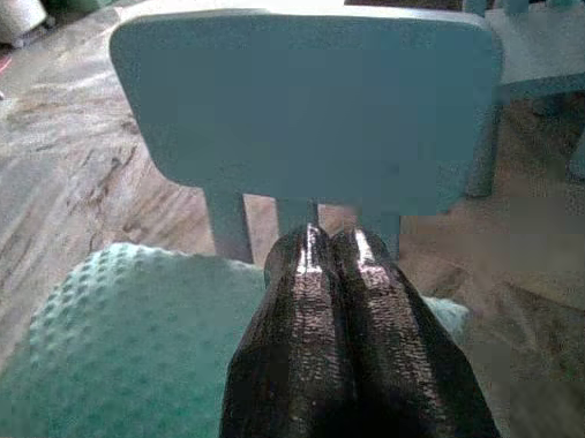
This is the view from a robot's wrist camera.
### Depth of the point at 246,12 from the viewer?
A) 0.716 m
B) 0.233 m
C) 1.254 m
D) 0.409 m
D

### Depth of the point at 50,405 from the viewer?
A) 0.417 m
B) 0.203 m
A

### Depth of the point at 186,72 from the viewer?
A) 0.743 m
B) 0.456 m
B

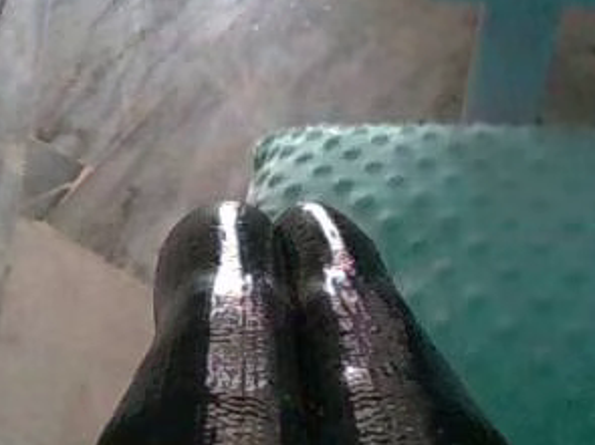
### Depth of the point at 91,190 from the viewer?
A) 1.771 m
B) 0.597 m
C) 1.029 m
C

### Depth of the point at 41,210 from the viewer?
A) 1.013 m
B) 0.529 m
A

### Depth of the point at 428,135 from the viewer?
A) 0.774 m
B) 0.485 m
B

